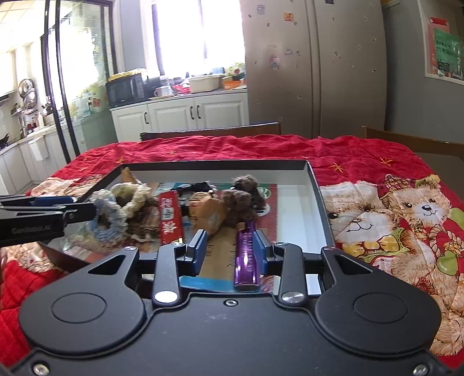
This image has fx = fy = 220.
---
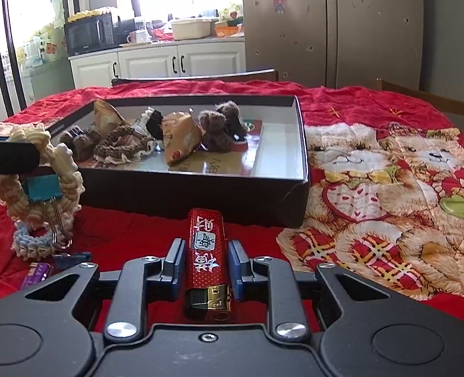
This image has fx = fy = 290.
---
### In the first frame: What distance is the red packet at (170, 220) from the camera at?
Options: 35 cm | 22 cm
22 cm

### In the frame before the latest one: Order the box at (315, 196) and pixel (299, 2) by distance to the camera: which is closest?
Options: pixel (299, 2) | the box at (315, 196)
the box at (315, 196)

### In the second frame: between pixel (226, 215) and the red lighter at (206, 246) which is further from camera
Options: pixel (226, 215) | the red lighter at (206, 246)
pixel (226, 215)

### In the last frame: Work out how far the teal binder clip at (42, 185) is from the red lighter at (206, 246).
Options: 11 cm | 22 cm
11 cm

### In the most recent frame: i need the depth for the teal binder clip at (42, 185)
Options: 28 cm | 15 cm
15 cm

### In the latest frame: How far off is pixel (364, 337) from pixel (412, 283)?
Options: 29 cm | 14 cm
14 cm

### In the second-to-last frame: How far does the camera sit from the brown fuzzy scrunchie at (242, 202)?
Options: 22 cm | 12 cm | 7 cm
22 cm

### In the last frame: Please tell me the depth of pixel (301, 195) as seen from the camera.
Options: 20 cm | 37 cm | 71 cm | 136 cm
20 cm

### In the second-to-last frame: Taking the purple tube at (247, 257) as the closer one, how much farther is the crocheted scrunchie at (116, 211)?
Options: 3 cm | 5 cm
3 cm

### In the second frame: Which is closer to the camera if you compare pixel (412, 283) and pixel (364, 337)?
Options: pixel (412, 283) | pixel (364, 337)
pixel (364, 337)

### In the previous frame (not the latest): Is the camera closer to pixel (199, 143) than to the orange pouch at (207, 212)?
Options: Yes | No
No

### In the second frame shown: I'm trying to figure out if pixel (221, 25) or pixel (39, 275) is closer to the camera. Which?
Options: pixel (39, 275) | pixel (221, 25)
pixel (39, 275)

